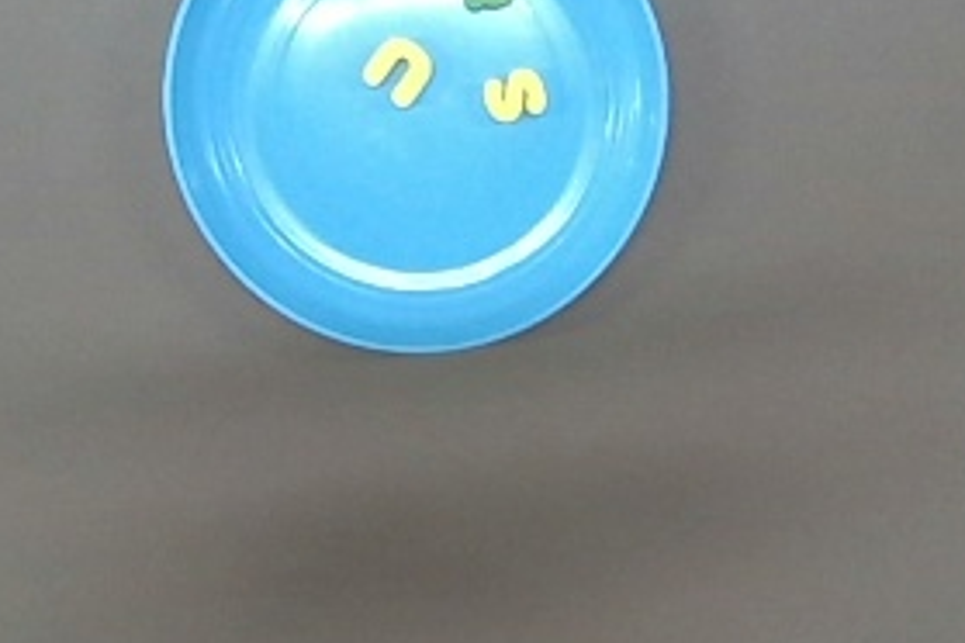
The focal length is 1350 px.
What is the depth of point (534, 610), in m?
0.590
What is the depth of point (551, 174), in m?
0.546
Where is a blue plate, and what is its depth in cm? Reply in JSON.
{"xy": [368, 160], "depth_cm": 54.5}
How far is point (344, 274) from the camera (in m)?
0.549
